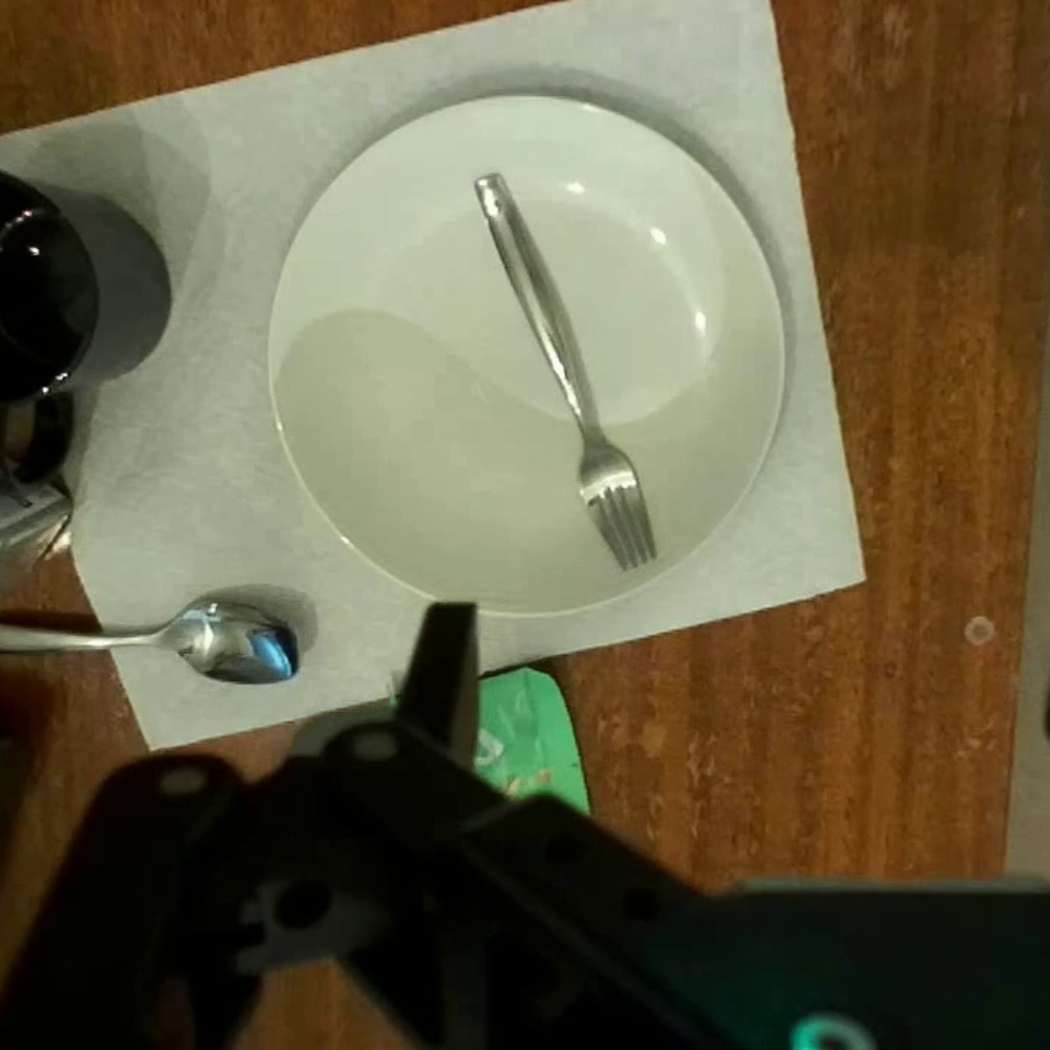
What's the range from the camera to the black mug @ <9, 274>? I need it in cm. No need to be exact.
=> Maybe 45 centimetres.
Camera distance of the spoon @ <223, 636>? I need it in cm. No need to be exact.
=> I'd estimate 48 centimetres.
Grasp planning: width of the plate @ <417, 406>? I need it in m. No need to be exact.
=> Around 0.22 metres across.
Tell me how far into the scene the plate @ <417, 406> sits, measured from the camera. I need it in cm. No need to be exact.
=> Looks like 48 centimetres.
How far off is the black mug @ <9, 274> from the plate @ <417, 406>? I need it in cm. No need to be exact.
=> My estimate is 18 centimetres.
